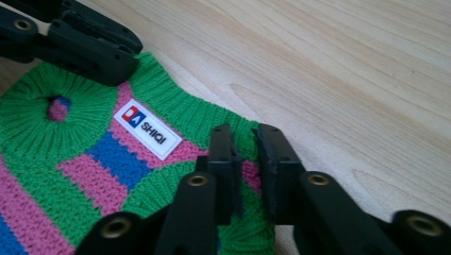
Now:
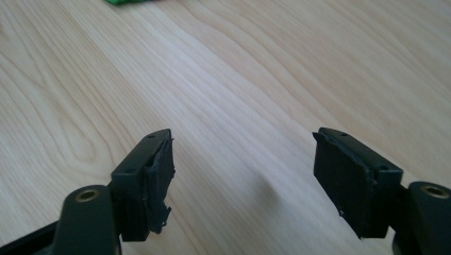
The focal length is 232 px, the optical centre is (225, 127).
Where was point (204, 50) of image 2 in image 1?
out of view
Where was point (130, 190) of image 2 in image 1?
on the gripper
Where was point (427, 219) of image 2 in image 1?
on the gripper
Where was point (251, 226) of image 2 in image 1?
out of view
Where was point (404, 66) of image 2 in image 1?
out of view
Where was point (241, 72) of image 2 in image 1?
out of view
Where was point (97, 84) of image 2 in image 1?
out of view
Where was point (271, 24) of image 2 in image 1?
out of view
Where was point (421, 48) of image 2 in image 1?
out of view
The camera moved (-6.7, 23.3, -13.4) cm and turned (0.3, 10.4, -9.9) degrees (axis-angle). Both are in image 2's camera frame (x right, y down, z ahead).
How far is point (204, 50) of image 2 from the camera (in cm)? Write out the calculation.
Same point in image 1: out of view, so can't triangulate
Depth ≈ 16.1 cm
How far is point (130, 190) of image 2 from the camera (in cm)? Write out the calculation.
Same point in image 1: it moves with the camera, so can't triangulate
Depth ≈ 6.5 cm
